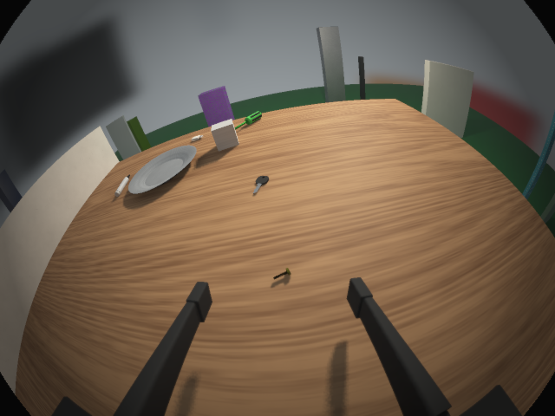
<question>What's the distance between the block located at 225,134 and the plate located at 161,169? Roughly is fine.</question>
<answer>Approximately 171 mm.</answer>
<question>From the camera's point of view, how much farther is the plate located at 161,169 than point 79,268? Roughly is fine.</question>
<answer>Close to 176 mm.</answer>
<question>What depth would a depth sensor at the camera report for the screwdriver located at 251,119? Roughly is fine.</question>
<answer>That's 479 mm.</answer>
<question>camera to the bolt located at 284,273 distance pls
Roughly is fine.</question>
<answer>Around 175 mm.</answer>
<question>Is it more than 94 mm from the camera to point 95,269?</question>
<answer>yes</answer>
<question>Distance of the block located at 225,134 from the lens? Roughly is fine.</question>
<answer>Close to 385 mm.</answer>
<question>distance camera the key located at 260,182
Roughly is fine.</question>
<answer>Looks like 285 mm.</answer>
